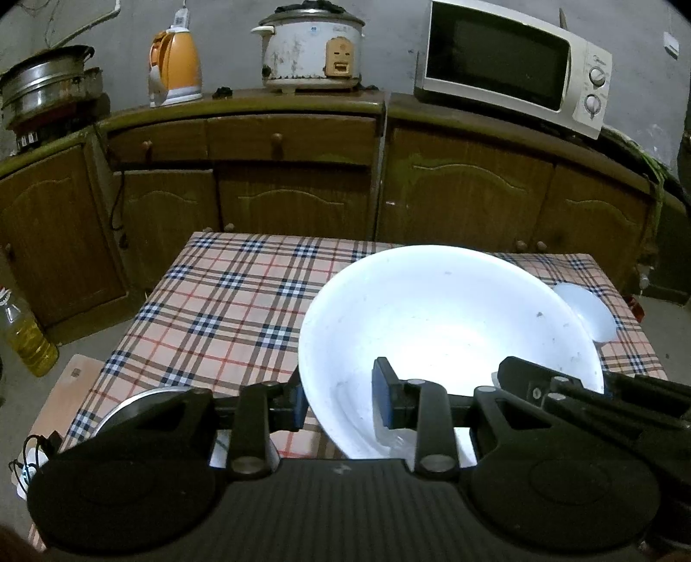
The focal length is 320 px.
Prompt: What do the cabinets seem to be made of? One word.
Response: Wood

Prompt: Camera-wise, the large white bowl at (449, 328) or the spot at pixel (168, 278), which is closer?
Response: large white bowl at (449, 328)

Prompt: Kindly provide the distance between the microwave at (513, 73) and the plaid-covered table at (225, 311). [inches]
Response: 29.5

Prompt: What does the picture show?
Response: A black gripper is by a large white bowl over a table with a checked cloth, with cabinets and kitchen appliances behind it.

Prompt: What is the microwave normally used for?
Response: Heating food

